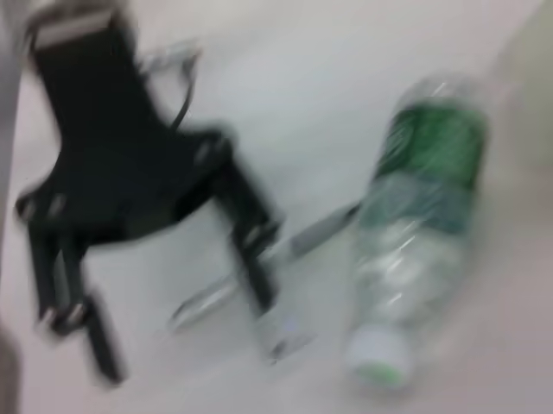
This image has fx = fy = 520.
**width of the bottle at (413, 219)?**
About 2.2in across.

**Sanity check: how long is the bottle at (413, 219) really?**
6.9in.

